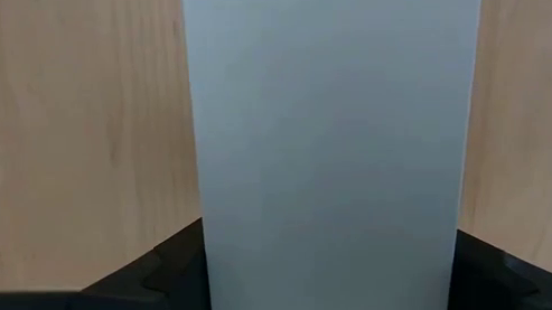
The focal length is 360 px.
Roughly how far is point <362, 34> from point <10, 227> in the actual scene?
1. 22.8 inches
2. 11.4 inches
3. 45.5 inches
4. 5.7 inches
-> 4.
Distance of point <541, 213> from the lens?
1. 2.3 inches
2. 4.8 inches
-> 2.
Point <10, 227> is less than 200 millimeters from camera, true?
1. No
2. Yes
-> 2.
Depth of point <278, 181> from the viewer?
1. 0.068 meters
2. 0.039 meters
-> 1.
